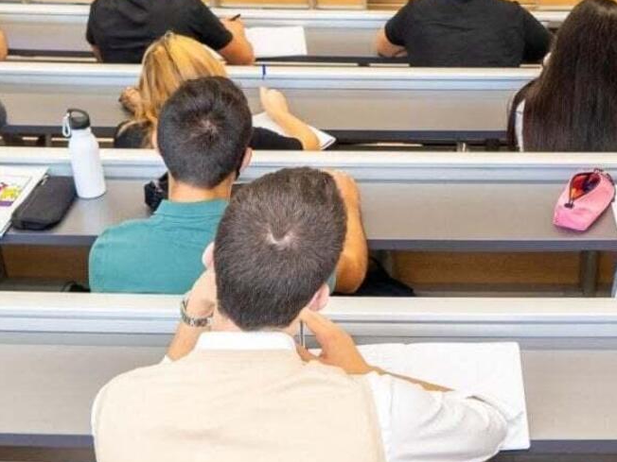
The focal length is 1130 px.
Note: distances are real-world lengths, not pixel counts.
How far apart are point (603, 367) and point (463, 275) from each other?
114 centimetres

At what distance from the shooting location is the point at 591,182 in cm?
292

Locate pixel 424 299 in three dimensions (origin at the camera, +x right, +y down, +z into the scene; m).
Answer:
(0.24, 0.14, 2.33)

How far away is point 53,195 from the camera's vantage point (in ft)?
10.5

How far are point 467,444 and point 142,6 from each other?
2905 mm

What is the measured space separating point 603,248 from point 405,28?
5.90ft

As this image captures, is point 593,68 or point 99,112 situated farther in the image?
point 99,112

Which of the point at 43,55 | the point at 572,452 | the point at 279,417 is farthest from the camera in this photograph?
the point at 43,55

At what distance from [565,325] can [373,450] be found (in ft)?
2.74

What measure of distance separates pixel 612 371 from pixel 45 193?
1.71 metres

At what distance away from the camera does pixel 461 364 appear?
2.19 m

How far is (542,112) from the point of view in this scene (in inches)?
132

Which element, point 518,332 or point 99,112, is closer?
point 518,332

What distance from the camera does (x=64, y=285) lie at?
11.6 ft

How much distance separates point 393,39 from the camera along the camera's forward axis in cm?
443

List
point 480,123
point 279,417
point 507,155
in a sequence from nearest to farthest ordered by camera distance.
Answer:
1. point 279,417
2. point 507,155
3. point 480,123

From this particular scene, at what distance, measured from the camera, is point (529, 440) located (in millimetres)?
1981

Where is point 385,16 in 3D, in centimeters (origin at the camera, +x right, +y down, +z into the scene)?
(34, -92, 481)

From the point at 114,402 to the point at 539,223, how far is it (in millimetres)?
1563

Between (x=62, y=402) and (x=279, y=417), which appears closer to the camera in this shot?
(x=279, y=417)

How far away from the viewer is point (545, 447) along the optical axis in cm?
199

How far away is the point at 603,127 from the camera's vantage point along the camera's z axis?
329 centimetres

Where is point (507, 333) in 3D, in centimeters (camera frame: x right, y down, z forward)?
(41, 21, 229)
